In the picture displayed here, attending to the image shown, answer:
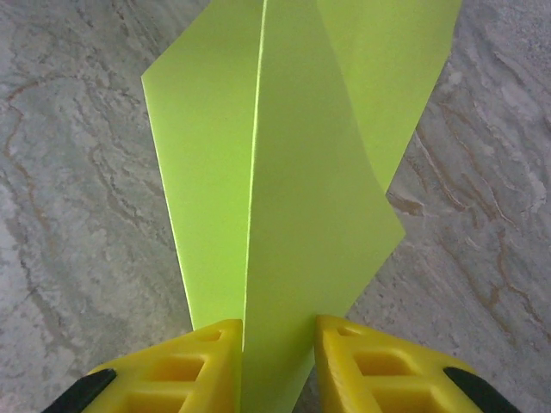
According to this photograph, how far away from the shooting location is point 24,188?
96 mm

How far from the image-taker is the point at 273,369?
0.314 ft

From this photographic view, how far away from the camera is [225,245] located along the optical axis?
10.9 cm

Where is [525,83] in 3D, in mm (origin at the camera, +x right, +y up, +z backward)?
(123, 61, -164)

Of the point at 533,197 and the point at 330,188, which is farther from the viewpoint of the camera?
the point at 533,197

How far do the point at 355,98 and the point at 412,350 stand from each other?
9.6 cm

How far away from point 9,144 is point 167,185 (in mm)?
46

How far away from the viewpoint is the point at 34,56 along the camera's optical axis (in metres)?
0.106

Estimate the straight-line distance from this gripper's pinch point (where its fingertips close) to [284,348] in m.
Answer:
0.008

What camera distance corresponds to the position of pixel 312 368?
0.103 meters

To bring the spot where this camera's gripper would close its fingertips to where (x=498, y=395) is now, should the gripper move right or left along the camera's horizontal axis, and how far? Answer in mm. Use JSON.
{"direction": "right", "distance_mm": 36}

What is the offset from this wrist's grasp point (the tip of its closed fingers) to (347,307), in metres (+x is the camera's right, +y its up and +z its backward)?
(0.022, 0.002, -0.018)

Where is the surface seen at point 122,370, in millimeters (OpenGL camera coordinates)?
(-30, -32, -65)

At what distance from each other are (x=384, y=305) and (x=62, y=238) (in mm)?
103

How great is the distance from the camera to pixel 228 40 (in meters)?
0.128

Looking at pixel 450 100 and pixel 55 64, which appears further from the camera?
pixel 450 100

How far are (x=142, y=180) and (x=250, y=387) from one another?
0.070 m

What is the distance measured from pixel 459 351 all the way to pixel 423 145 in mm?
79

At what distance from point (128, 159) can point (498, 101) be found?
16.3 centimetres

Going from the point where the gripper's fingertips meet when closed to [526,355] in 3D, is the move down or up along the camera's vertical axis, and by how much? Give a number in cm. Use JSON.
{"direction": "down", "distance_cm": 2.1}

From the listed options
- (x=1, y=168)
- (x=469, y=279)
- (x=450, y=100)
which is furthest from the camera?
(x=450, y=100)

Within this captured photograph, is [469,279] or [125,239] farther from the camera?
[469,279]

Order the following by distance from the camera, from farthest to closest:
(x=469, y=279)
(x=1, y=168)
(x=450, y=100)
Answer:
1. (x=450, y=100)
2. (x=469, y=279)
3. (x=1, y=168)

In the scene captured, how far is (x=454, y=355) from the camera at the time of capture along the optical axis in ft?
0.385

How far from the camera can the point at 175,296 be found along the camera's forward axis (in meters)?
0.099

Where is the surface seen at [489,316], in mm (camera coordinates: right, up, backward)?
(80, -41, -125)

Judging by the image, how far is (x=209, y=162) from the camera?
0.380 ft
